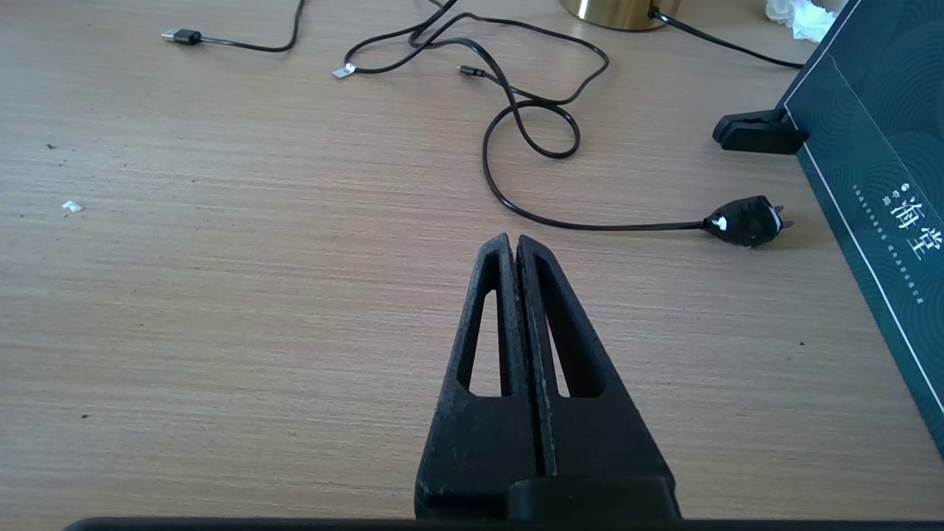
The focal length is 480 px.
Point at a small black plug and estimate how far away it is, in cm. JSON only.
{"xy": [745, 223], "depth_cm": 28.8}
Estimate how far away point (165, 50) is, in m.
0.392
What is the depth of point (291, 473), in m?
0.213
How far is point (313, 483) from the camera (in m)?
0.211
